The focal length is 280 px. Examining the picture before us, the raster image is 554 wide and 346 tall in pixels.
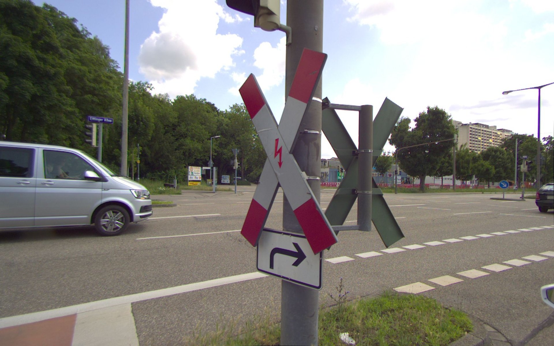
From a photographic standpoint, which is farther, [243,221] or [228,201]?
[228,201]

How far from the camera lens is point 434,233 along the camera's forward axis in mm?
7291

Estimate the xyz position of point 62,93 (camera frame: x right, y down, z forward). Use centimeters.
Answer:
(-1616, -587, 2117)

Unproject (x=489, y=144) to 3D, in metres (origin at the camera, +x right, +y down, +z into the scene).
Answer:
(51.88, -7.36, 70.04)

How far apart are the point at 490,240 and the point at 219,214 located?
24.8 ft

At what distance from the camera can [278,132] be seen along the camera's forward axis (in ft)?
6.07

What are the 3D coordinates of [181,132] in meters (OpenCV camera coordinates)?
(-20.58, -8.58, 59.81)

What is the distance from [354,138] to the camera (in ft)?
7.59

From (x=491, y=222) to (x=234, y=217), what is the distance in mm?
8440

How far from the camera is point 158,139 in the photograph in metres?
40.5

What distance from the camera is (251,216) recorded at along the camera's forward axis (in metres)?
9.44

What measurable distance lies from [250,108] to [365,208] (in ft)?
3.66

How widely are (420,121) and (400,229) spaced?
38856mm

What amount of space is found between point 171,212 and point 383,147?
29.2 feet

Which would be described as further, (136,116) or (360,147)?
(136,116)

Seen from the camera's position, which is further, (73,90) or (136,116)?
(73,90)

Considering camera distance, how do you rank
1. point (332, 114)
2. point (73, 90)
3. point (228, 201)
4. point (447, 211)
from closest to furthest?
point (332, 114)
point (447, 211)
point (228, 201)
point (73, 90)

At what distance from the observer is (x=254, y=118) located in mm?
1956

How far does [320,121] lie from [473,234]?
7.12m

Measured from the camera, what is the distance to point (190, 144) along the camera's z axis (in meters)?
50.8

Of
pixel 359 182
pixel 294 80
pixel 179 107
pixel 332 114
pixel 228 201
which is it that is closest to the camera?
pixel 294 80

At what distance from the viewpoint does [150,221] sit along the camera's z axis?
8117 millimetres

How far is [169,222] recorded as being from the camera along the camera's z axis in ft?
26.0
